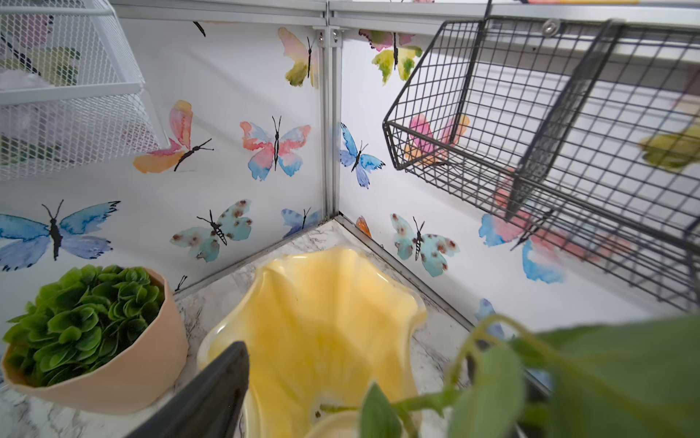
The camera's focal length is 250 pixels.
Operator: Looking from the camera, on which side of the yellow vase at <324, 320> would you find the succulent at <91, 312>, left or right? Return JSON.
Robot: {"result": "left"}
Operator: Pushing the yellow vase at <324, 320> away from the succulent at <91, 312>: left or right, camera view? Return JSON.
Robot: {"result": "right"}
